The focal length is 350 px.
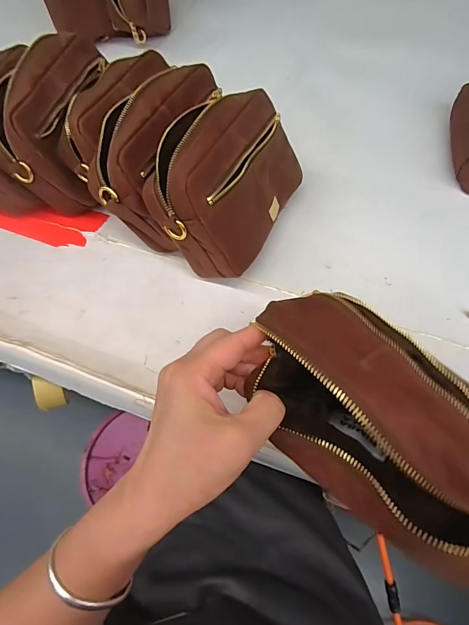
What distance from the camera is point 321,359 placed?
206 mm

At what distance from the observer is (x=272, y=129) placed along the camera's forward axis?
1.228 ft

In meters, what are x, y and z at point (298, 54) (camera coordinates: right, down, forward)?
(0.121, -0.490, 0.672)

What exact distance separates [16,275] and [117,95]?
0.232m

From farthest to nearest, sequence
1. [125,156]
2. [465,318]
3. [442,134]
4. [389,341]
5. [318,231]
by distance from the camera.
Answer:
[442,134], [318,231], [465,318], [125,156], [389,341]

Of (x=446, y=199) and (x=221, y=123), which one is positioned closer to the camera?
(x=221, y=123)

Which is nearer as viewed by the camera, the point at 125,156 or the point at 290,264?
the point at 125,156

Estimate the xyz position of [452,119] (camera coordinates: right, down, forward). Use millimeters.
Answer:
(325, -287, 528)

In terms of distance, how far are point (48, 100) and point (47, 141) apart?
0.044 meters

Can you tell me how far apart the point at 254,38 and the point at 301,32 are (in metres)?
0.099

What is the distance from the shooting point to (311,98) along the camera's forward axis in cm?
55.8

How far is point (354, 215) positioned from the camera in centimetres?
44.4

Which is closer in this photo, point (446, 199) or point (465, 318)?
point (465, 318)

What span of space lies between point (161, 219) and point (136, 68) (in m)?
0.217

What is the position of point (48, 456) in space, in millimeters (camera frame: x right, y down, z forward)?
(-754, 582, 1435)

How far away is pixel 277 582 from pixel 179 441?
0.335m

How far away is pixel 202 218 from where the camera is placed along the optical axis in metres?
0.321

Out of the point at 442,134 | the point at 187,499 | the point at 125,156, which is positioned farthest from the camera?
the point at 442,134

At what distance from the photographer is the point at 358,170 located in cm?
47.7

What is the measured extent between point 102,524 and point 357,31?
912mm

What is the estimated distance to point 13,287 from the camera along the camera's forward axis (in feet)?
1.306

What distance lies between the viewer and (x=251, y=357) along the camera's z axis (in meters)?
0.265

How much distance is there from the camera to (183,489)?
0.196 metres
